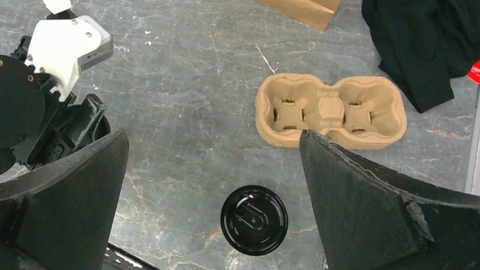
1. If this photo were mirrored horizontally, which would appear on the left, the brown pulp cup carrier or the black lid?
the brown pulp cup carrier
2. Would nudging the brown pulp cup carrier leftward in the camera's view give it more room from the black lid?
no
